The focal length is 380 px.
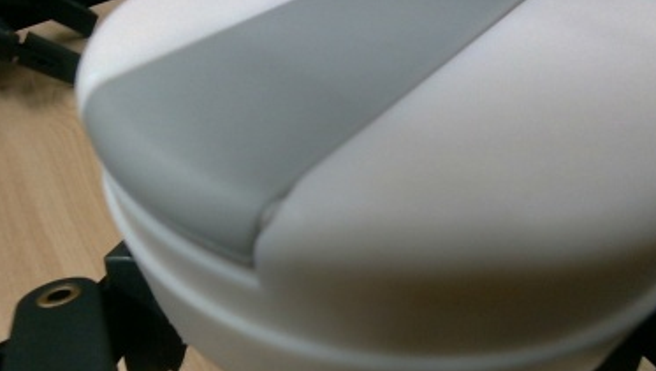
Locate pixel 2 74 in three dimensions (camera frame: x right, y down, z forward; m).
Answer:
(-0.263, -0.090, 0.304)

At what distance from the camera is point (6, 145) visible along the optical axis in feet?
0.78

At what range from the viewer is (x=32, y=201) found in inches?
7.89

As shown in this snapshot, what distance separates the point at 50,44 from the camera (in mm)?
257

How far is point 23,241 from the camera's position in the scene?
7.12 inches

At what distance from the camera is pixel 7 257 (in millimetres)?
175

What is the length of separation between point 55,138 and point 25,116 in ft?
0.14

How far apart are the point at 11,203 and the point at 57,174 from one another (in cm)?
2.5

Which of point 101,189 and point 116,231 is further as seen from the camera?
point 101,189

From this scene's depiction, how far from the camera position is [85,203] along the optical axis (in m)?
0.20

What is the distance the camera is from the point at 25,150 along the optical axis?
0.761 ft

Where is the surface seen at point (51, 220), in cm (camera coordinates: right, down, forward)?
(-13.9, 1.8, 18.9)

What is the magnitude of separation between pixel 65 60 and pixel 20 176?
96 mm

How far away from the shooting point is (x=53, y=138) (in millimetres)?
238

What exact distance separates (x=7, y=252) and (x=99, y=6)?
1.068 feet

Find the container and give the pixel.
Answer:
(408,153)
